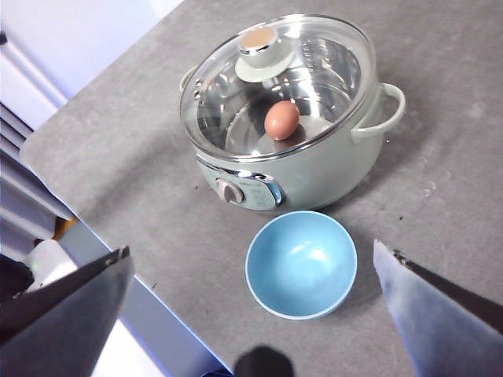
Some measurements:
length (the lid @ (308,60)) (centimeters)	23.3
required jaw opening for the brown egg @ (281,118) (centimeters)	4.2
